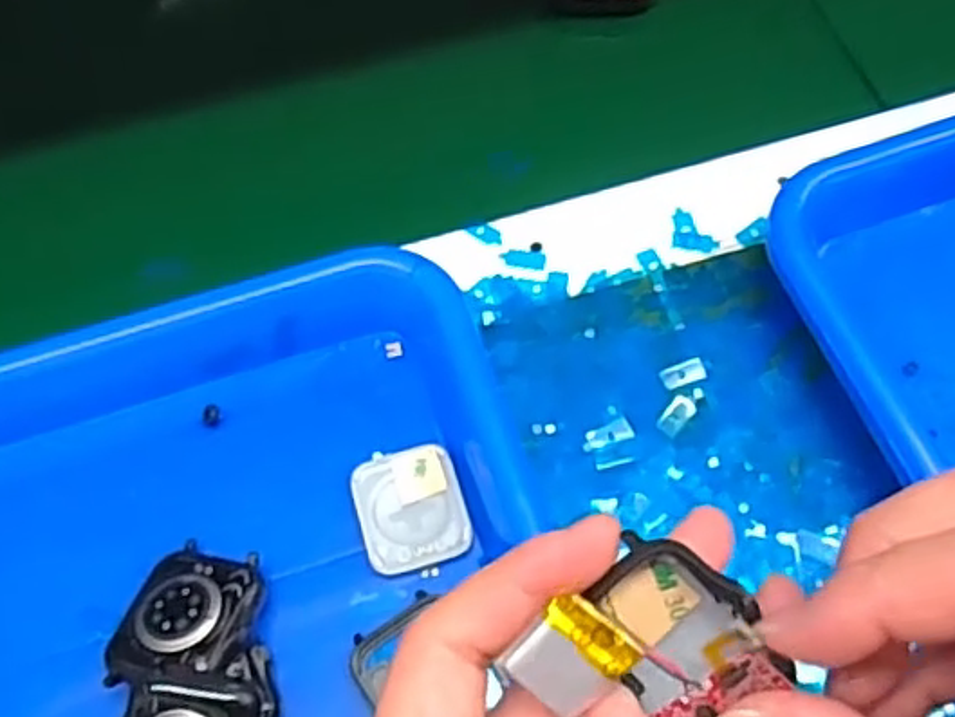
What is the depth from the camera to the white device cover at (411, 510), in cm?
32.1
